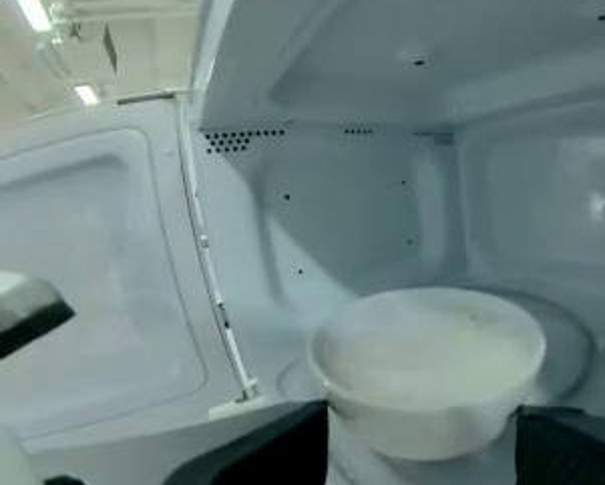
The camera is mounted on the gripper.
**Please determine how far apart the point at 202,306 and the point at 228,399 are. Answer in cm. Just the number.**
7.8

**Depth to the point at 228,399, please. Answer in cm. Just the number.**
23.9

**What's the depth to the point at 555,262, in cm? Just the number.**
20.2

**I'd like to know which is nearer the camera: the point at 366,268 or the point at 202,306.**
point at 202,306

